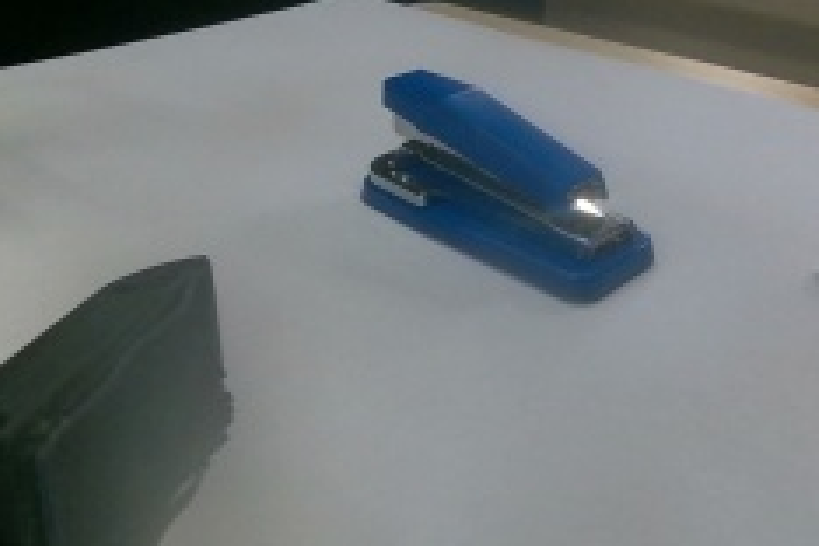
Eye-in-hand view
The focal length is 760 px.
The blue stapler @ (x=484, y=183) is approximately 0.057 m in width.
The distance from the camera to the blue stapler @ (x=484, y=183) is 0.308 m.
